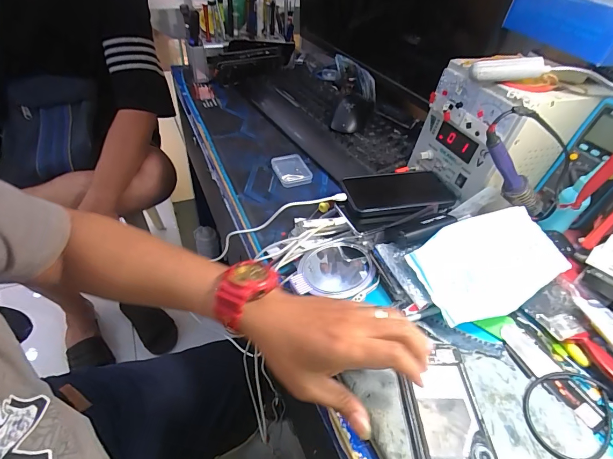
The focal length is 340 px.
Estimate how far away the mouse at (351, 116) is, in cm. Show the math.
Edge pixels: (360, 95), (341, 133)
Real size across the line of sight ≈ 8.4 cm
Size in pixels = √((360 - 341)² + (133 - 95)²) = 42 px
Distance from the camera = focal length × real size / size in pixels = 340 × 8.4 / 42 = 68.0 cm
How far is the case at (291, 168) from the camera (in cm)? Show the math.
Edge pixels: (275, 173), (308, 167)
Real size across the line of sight ≈ 5.9 cm
Size in pixels = √((308 - 275)² + (173 - 167)²) = 34 px
Distance from the camera = focal length × real size / size in pixels = 340 × 5.9 / 34 = 59.0 cm
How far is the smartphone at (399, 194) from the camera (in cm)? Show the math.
Edge pixels: (347, 197), (449, 187)
Real size across the line of sight ≈ 15.1 cm
Size in pixels = √((449 - 347)² + (197 - 187)²) = 102 px
Distance from the camera = focal length × real size / size in pixels = 340 × 15.1 / 102 = 50.3 cm
